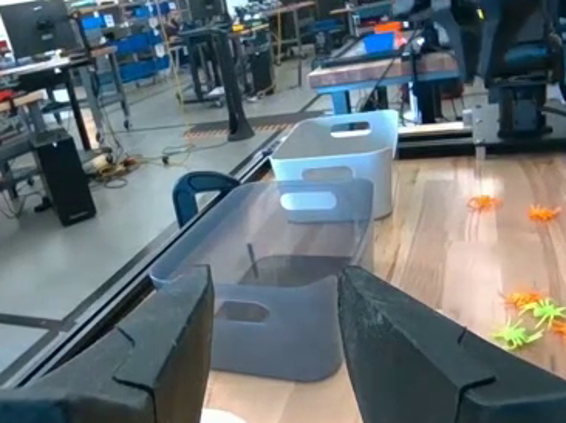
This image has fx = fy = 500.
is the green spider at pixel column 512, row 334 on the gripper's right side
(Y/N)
Y

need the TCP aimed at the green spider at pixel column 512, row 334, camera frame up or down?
Down

